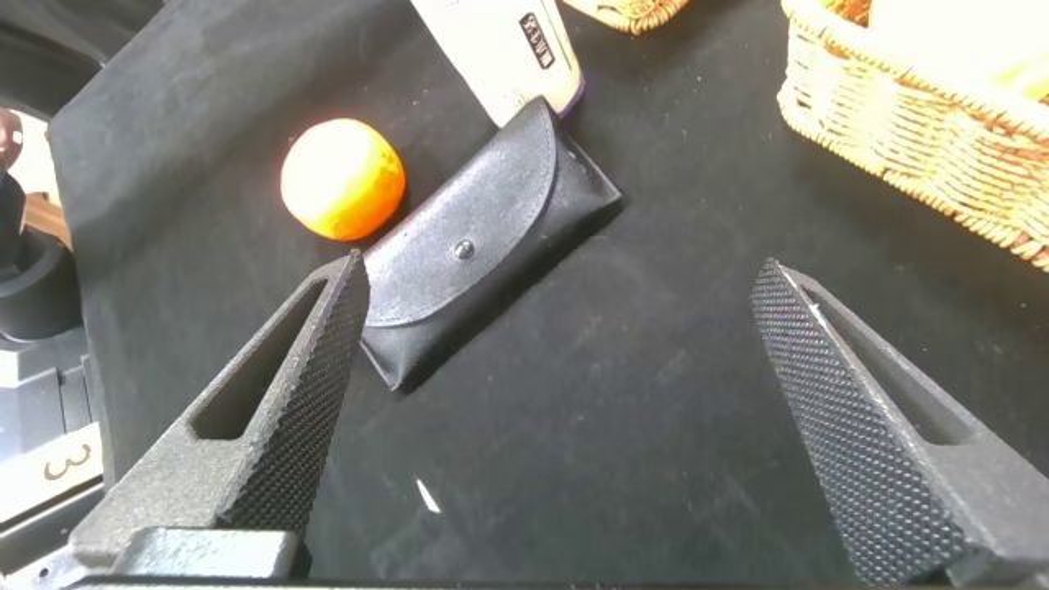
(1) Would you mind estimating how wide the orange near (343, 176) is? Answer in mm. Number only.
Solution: 74
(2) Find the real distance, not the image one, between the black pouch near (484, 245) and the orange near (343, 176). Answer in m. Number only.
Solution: 0.105
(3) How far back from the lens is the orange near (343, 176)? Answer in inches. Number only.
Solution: 12.4
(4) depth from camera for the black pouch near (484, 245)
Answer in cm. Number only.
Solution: 27.4
